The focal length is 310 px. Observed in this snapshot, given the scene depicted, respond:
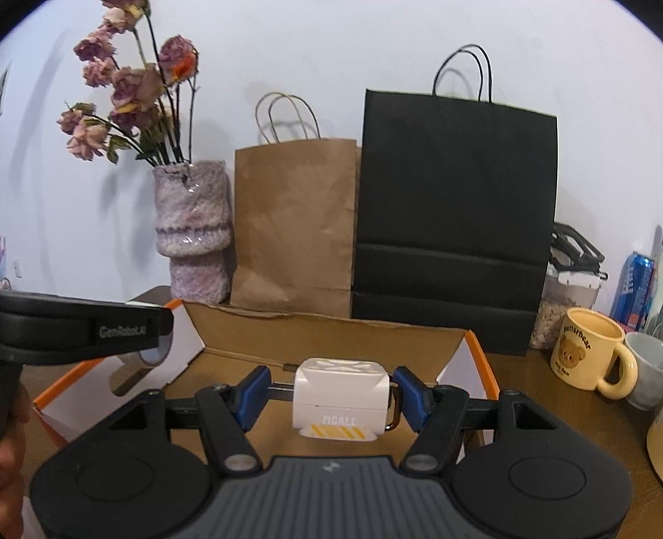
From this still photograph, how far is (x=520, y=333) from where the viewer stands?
14.30 inches

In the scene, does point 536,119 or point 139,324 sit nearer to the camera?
point 139,324

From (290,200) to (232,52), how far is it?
336 mm

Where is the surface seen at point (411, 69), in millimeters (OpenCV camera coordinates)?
(123, -359, 370)

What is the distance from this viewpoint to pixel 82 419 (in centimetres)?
18.0

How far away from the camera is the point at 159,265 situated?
0.616 meters

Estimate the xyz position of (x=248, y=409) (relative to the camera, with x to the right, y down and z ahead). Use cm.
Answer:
(-2.9, 3.8, 10.0)

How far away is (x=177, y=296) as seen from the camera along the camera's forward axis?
484 millimetres

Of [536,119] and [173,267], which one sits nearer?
[536,119]

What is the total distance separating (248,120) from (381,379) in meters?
0.510

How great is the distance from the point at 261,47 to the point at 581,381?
2.336ft

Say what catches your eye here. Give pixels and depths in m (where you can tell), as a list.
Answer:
- blue can (634, 290)
- food jar (567, 299): 0.338 m
- yellow bear mug (588, 352): 0.273 m
- white cube-shaped adapter (342, 394): 0.122 m

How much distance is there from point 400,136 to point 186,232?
335mm

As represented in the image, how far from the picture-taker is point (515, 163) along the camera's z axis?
297mm

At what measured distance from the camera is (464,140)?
309 mm

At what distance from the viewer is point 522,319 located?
35.7 centimetres

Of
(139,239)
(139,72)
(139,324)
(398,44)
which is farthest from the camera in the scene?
(139,239)

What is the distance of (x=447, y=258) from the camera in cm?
36.1
